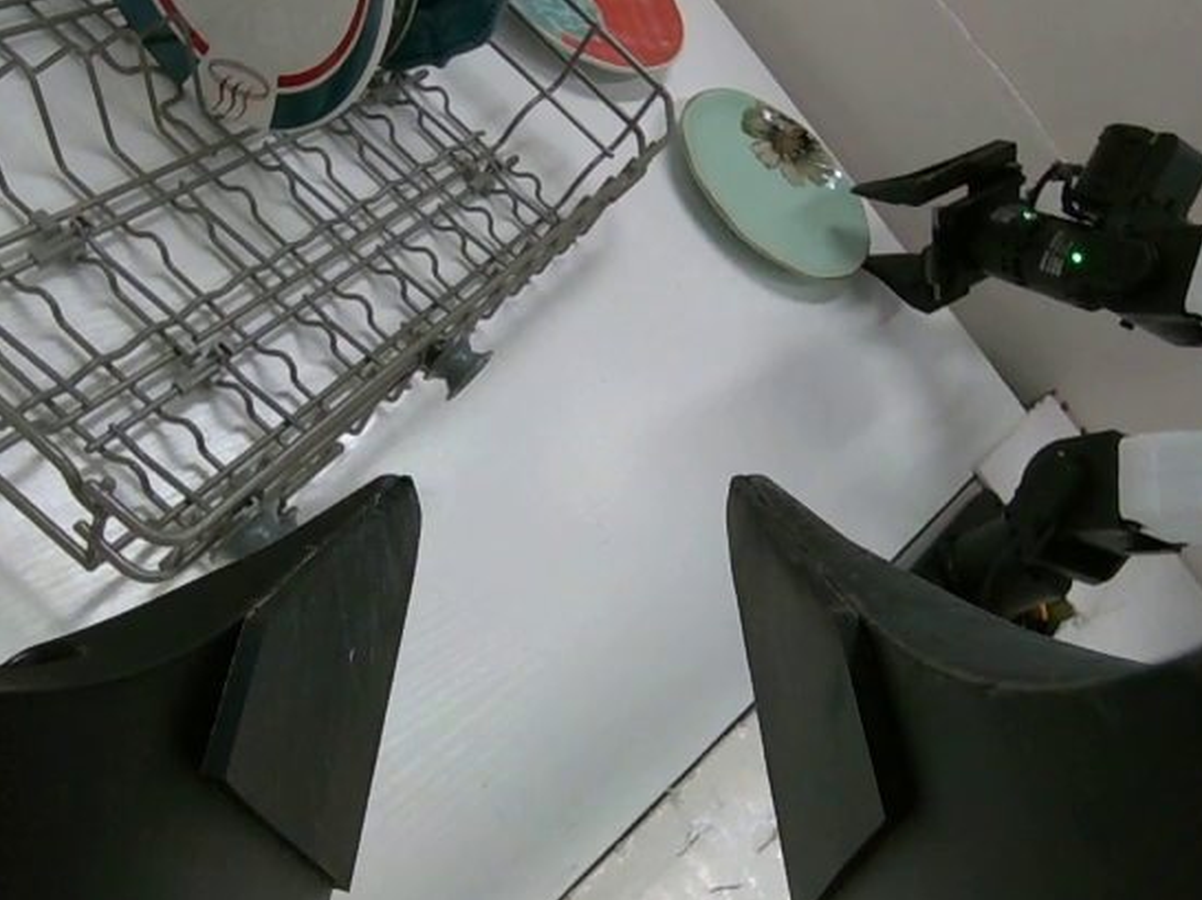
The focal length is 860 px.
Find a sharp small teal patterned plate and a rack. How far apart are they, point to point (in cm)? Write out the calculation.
Sharp small teal patterned plate: at (769, 179), depth ≈ 73.2 cm
Rack: at (159, 304), depth ≈ 39.1 cm
Offset in the image plane ≈ 37.2 cm
Depth offset = 73.2 - 39.1 = 34.1 cm
Straight-line distance = √(offset in the image plane² + depth offset²) = √(37.2² + 34.1²) = 50.5 cm
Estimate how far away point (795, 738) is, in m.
0.10
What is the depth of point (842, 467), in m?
0.62
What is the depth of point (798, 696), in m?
0.10
